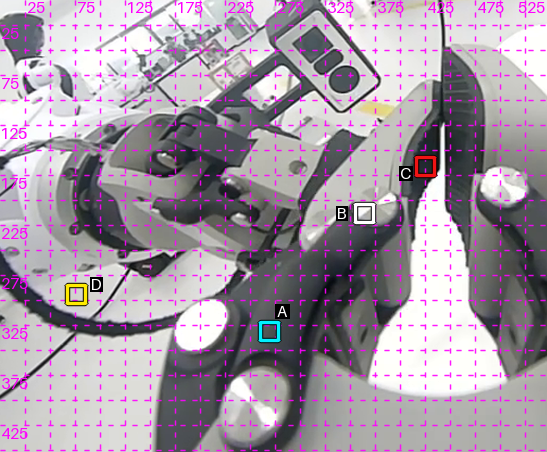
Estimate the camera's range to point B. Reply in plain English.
Roughly 8.9 cm.
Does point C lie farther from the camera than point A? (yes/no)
Yes
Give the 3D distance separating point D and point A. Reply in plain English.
Around 419.0 cm, point to point.
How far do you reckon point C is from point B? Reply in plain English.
~3.0 cm
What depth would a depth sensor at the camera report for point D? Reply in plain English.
Its depth is about 408.0 cm.
